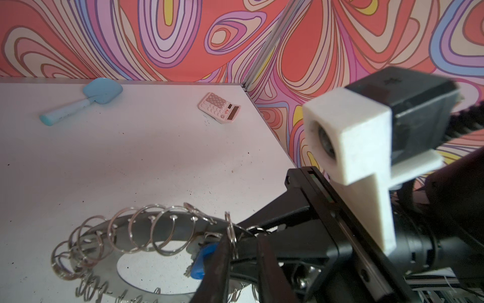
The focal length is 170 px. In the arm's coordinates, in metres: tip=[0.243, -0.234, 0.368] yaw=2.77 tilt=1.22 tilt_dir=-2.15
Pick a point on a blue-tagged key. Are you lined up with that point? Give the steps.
Blue-tagged key: pixel (202, 259)
Where the gripper would land if lowered vertically: (150, 287)
Error right in the picture: about -0.011 m, ignoring height (the point only appears right of the landing spot because of the viewpoint)
Error up in the picture: about -0.002 m
Picture right, in the arm's axes = (cos(yaw), sin(yaw)) = (cos(2.77), sin(2.77)) = (-0.932, 0.363)
Picture up, in the arm's axes = (-sin(yaw), cos(yaw)) = (-0.363, -0.932)
Move = error right * picture right + error up * picture up = -0.011 * (-0.932, 0.363) + (-0.002) * (-0.363, -0.932) = (0.011, -0.002) m
Goal = tip + move = (0.243, -0.234) + (0.011, -0.002) = (0.254, -0.236) m
Length of the move = sqrt(0.011^2 + (-0.002)^2) = 0.011 m
Lined up (within 0.02 m)? 0.011 < 0.02, so yes
